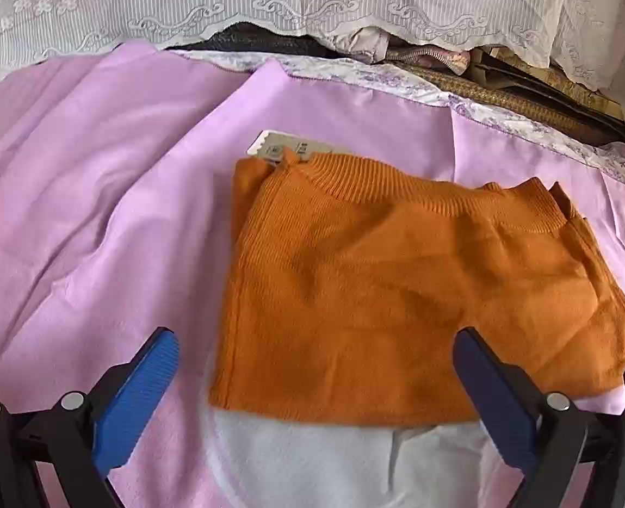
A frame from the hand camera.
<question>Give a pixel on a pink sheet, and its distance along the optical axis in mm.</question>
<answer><72, 234>, 180 millimetres</answer>
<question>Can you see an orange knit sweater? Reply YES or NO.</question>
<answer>YES.</answer>
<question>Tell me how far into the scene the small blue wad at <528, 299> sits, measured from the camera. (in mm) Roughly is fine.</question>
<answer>I can't see the small blue wad here.</answer>
